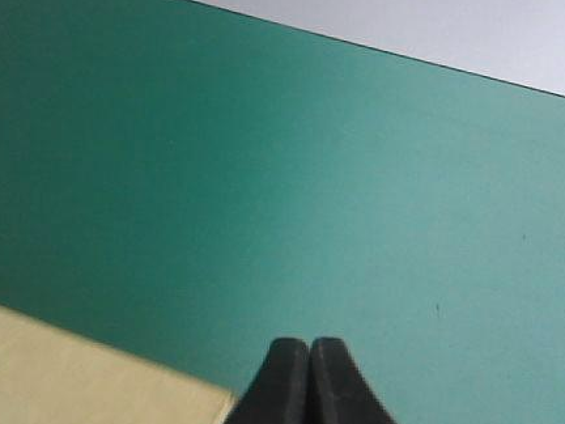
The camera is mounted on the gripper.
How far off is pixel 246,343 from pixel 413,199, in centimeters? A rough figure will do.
17 cm
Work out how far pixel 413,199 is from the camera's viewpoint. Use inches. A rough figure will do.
20 in
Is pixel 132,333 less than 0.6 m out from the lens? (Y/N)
Y
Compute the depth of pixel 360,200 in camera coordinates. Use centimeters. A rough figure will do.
51 cm
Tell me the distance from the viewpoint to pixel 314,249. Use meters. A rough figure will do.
0.50 m
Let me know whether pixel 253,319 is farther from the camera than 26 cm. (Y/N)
Y
